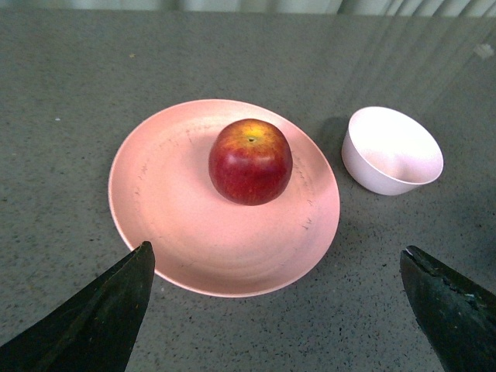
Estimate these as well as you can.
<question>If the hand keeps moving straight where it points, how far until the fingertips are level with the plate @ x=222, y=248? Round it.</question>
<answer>6 inches</answer>
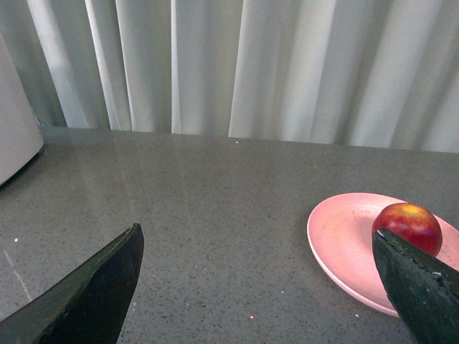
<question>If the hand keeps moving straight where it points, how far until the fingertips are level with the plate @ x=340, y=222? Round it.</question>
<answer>11 inches</answer>
